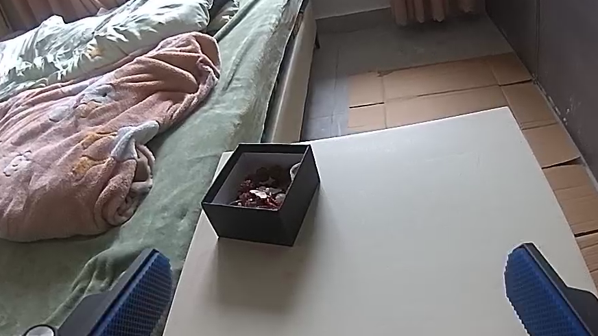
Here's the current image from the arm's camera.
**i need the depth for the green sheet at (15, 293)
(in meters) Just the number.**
0.467

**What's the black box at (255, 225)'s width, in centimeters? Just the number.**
12.8

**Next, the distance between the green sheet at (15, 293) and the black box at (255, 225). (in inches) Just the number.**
16.7

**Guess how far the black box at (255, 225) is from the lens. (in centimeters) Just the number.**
47.0

